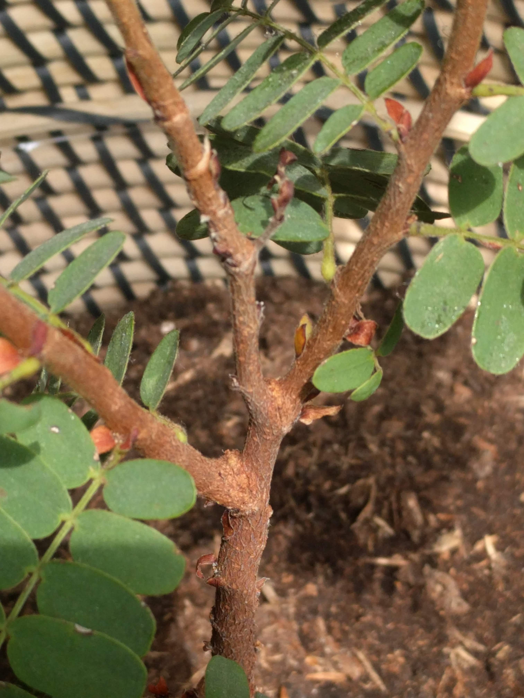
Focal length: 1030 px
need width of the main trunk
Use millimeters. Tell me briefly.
In reality, the main trunk is 9 mm wide.
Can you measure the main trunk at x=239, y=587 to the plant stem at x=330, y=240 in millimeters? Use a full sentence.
As the crow flies, the main trunk at x=239, y=587 to the plant stem at x=330, y=240 is 66 mm.
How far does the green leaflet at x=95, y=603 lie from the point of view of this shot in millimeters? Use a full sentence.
The green leaflet at x=95, y=603 has a depth from the camera of 147 mm.
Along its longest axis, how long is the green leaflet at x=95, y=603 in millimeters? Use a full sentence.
The length of the green leaflet at x=95, y=603 is about 18 mm.
